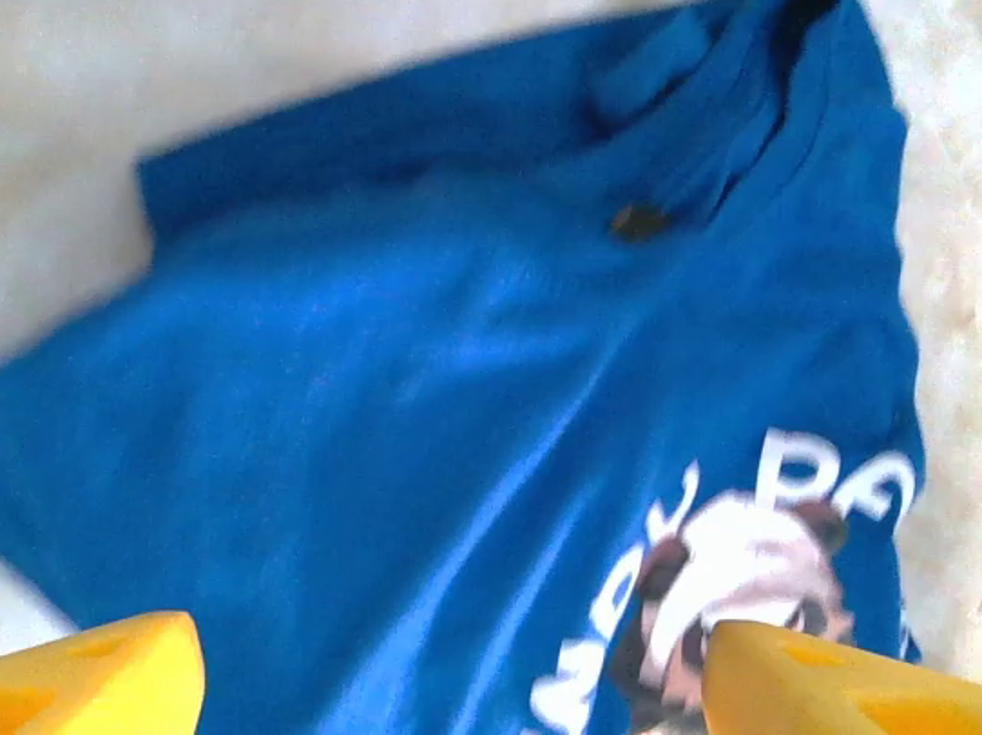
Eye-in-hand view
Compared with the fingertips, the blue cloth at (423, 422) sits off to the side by 7 mm to the left.
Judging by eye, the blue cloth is 177 mm from the camera.
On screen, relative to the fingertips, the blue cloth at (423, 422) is higher.
